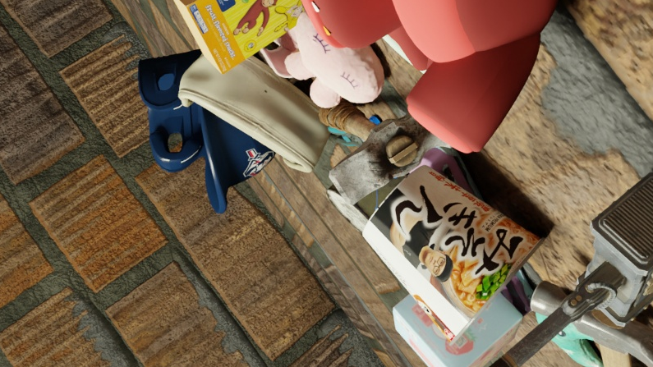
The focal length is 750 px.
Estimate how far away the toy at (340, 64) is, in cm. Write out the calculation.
Edge pixels: (288, 33), (384, 81)
Real size ≈ 10.5 cm
Size in the image = √((384 − 288)² + (81 − 33)²) = 107 px
Distance = focal length × real size / size in the image = 750 × 10.5 / 107 = 73.6 cm
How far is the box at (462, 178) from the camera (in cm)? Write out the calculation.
Edge pixels: (430, 149), (529, 306)
Real size ≈ 18.9 cm
Size in the image = √((529 − 430)² + (306 − 149)²) = 186 px
Distance = focal length × real size / size in the image = 750 × 18.9 / 186 = 76.2 cm
